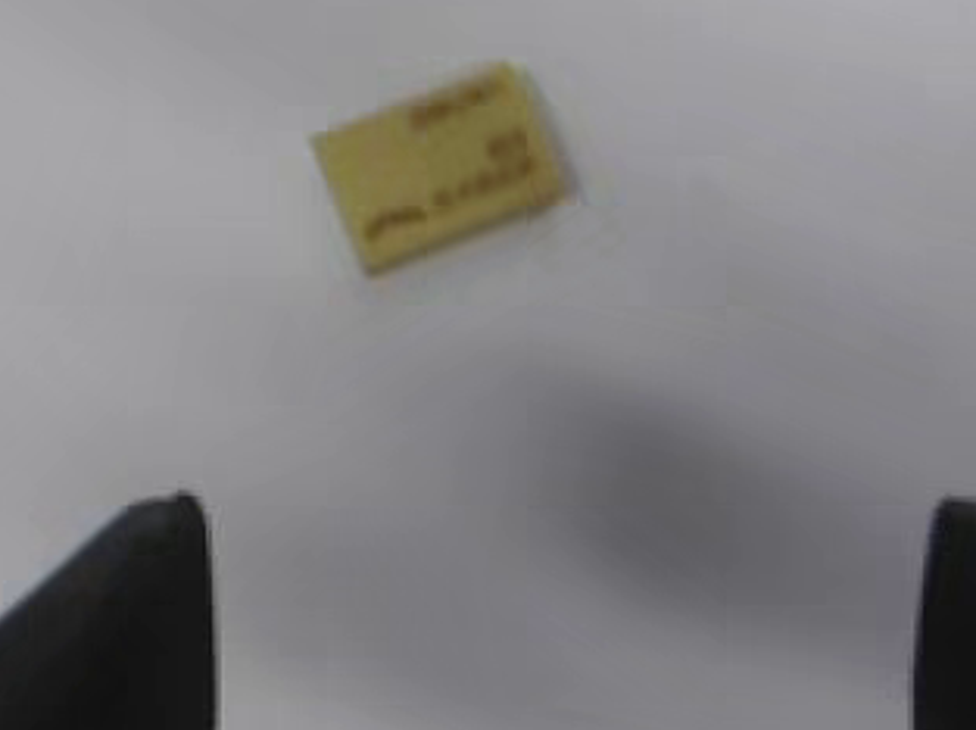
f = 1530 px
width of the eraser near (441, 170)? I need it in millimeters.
Around 22 millimeters, I'd say.
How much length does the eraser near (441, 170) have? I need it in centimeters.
It's about 3.4 centimeters long.
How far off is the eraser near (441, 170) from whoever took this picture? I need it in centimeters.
About 22.2 centimeters from the camera.
